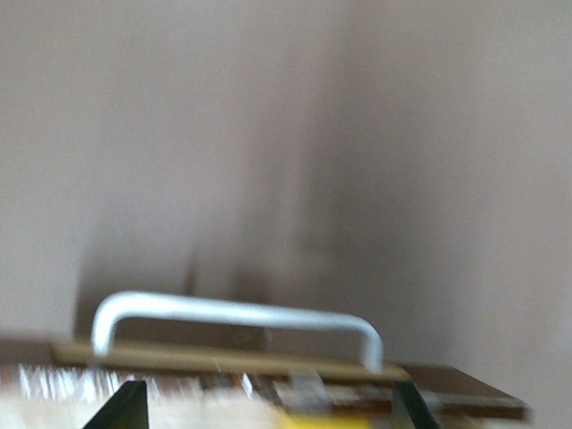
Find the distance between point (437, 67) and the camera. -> approximately 42.8cm
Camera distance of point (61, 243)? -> approximately 36.7cm
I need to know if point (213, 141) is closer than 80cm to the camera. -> yes
